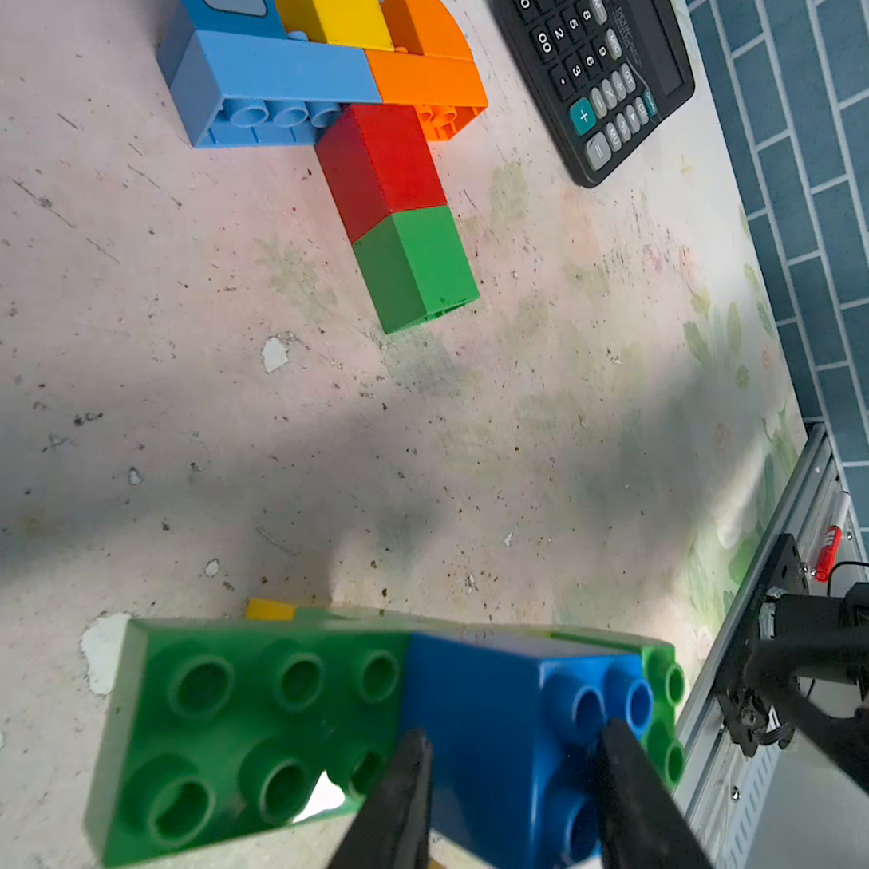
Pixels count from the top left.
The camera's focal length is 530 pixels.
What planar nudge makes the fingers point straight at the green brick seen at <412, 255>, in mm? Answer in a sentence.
The in-plane displacement between the gripper axis and the green brick seen at <412, 255> amounts to 40 mm to the left and 48 mm up.
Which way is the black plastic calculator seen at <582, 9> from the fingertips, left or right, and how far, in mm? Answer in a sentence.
The lateral move that lines the hand up with the black plastic calculator seen at <582, 9> is 44 mm to the right.
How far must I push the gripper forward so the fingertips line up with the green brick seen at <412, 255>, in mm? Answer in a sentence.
Depth-wise, along the approach, the green brick seen at <412, 255> lies in front of the fingers by 153 mm.
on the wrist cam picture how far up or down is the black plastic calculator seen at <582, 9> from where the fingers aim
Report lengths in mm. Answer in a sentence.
To bring the jaws onto the black plastic calculator seen at <582, 9> vertically in the wrist view, the gripper should travel 155 mm up.
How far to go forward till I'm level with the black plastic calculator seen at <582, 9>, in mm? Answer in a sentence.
In the gripper's forward direction, the gap from the tips to the black plastic calculator seen at <582, 9> measures 351 mm.
